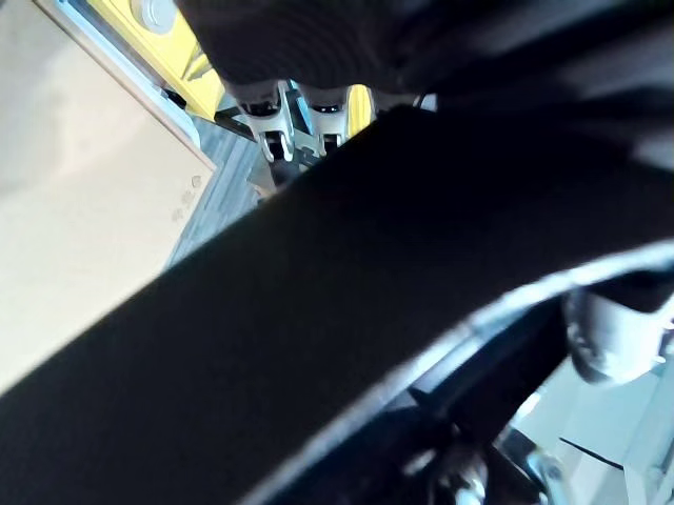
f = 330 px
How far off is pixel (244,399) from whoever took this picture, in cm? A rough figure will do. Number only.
6

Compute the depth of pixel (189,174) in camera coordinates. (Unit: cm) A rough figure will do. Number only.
50

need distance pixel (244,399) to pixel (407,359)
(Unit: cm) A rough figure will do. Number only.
3

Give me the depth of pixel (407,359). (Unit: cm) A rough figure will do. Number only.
5

